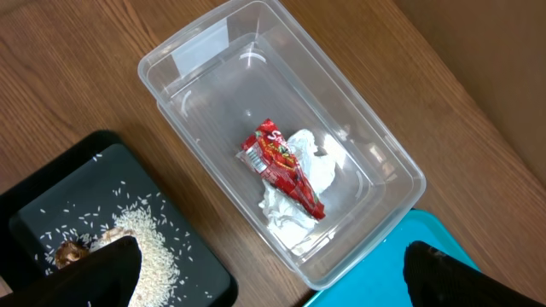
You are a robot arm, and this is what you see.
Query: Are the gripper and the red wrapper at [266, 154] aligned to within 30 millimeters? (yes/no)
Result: No
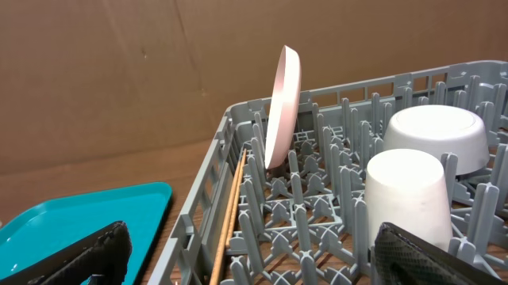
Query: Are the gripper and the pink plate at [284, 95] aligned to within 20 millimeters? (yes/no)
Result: No
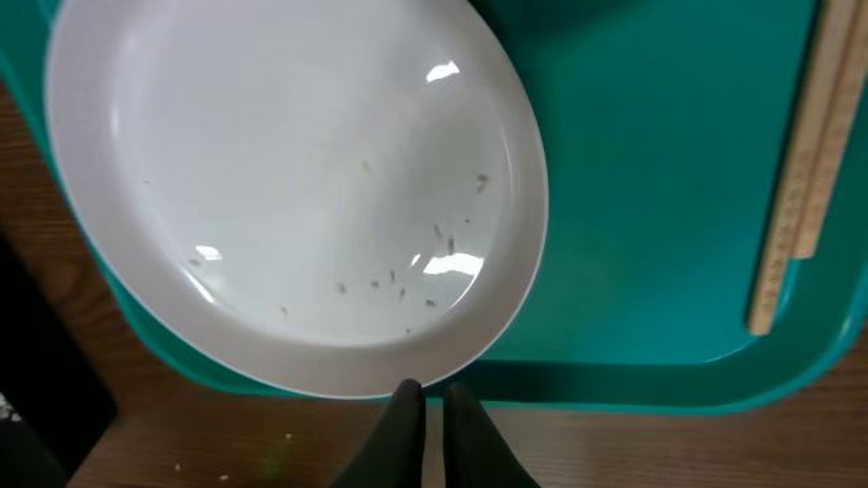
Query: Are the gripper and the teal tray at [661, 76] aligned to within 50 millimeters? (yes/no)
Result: No
